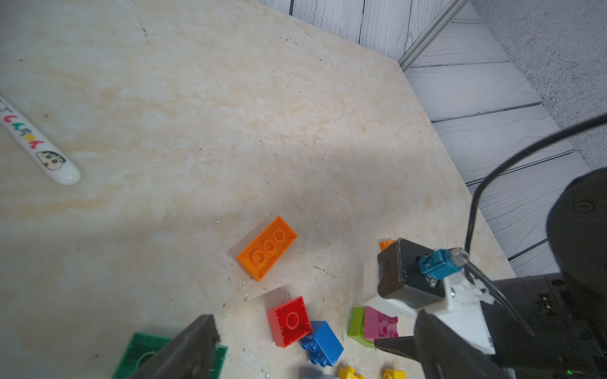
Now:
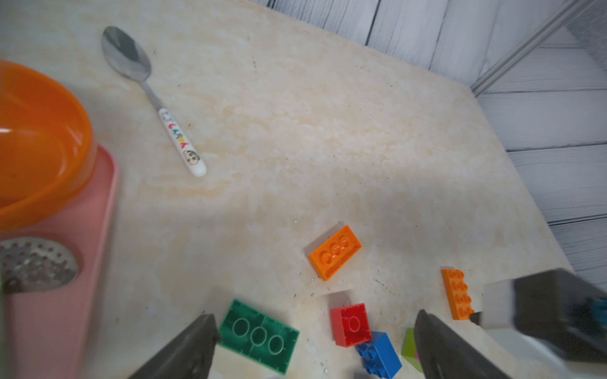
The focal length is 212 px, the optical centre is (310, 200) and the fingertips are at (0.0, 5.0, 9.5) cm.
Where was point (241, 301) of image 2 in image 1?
[146, 332]
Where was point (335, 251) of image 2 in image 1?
[268, 247]
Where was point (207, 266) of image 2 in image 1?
[96, 298]
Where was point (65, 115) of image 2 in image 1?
out of view
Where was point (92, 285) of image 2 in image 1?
out of view
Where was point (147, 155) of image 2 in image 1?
out of view
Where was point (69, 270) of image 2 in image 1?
out of view
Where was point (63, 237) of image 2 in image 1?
out of view
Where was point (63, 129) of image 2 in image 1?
out of view
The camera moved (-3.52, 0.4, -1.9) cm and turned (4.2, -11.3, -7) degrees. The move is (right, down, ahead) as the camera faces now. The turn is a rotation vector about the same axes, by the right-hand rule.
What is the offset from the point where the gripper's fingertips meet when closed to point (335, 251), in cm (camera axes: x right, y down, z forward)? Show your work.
Match in image 1: (268, 247)
Lens distortion: small
With the camera's turn undone = (268, 247) rotated by (-4.2, 11.3, 7) degrees = (304, 259)
Disparity in x = 304 − 335 = -31 px
Pixels from centre = 304 − 310 = -6 px
Depth = (focal length × move right − pixels from centre × move ahead) ÷ disparity = (212 × (-3.52) − (-6) × (-1.9)) ÷ (-31) = (-746.24 − 11.4) ÷ (-31) = -757.64 ÷ (-31) = 24.4 cm
Right of the camera ≈ 2.9 cm
Down from the camera ≈ 5.5 cm
From the fingertips = (right, down, depth) − fingertips = (2.9, 5.5, 24.4) − (0.0, 5.0, 9.5) = (2.9, 0.5, 14.9) cm
If I closed now, would that point be between the fingertips? no
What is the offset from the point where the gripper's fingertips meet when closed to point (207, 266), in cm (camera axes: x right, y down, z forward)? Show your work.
Match in image 1: (96, 298)
Lens distortion: small
With the camera's turn undone = (96, 298) rotated by (-4.2, 11.3, 7) degrees = (153, 279)
Disparity in x = 153 − 207 = -54 px
Pixels from centre = 153 − 310 = -157 px
Depth = (focal length × move right − pixels from centre × move ahead) ÷ disparity = (212 × (-3.52) − (-157) × (-1.9)) ÷ (-54) = (-746.24 − 298.3) ÷ (-54) = -1044.54 ÷ (-54) = 19.3 cm
Right of the camera ≈ -9.4 cm
Down from the camera ≈ 5.6 cm
From the fingertips = (right, down, depth) − fingertips = (-9.4, 5.6, 19.3) − (0.0, 5.0, 9.5) = (-9.4, 0.6, 9.8) cm
If I closed now, would that point be between the fingertips? no
